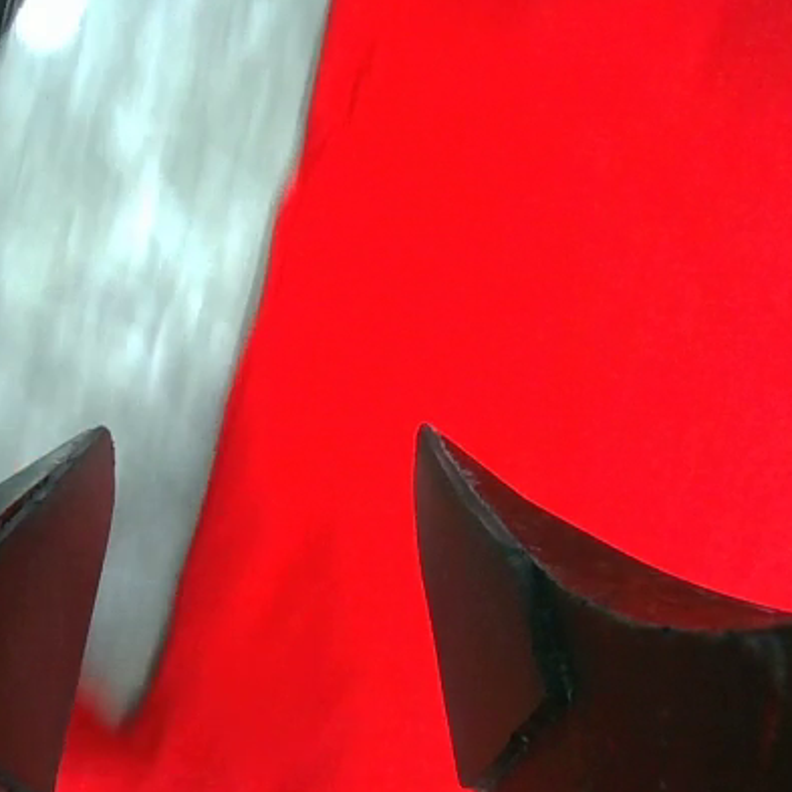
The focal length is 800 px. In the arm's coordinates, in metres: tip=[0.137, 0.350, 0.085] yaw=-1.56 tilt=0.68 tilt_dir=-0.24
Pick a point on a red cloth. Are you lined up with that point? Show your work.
Red cloth: at (597, 234)
Where the gripper would land if lowered straight down: (218, 358)
Gap right in the picture ≈ 0.110 m
Gap up in the picture ≈ 0.033 m
Picture right, in the arm's axes = (cos(yaw), sin(yaw)) = (cos(-1.56), sin(-1.56)) = (0.011, -1.000)
Picture up, in the arm's axes = (-sin(yaw), cos(yaw)) = (1.000, 0.011)
Move = gap right × picture right + gap up × picture up = 0.110 × (0.011, -1.000) + 0.033 × (1.000, 0.011) = (0.034, -0.110) m
New position = tip + move = (0.137, 0.350) + (0.034, -0.110) = (0.171, 0.240) m
Distance to move = √(0.034² + (-0.110)²) = 0.115 m
Lined up (within 0.02 m)? 0.115 ≥ 0.02, so no
